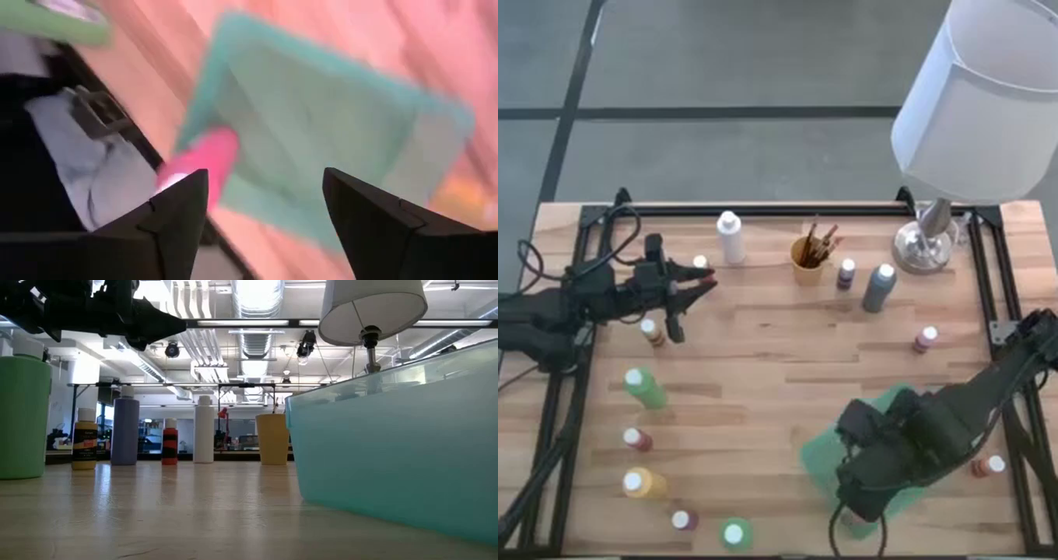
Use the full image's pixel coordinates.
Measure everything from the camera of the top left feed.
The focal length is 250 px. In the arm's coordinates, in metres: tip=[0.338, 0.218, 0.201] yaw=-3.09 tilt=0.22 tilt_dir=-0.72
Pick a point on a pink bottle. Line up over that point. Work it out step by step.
Pink bottle: pixel (204, 158)
Going straight down, the gripper lands at: (282, 120)
Gap right in the picture ≈ -0.061 m
Gap up in the picture ≈ -0.018 m
Picture right, in the arm's axes = (cos(yaw), sin(yaw)) = (cos(-3.09), sin(-3.09)) = (-0.999, -0.052)
Picture up, in the arm's axes = (-sin(yaw), cos(yaw)) = (0.052, -0.999)
Move = gap right × picture right + gap up × picture up = -0.061 × (-0.999, -0.052) + (-0.018) × (0.052, -0.999) = (0.060, 0.021) m
Target = tip + move = (0.338, 0.218) + (0.060, 0.021) = (0.398, 0.239) m
Length of the move = √(0.060² + 0.021²) = 0.064 m
Lined up to begin with (within 0.02 m)? 0.064 ≥ 0.02, so no
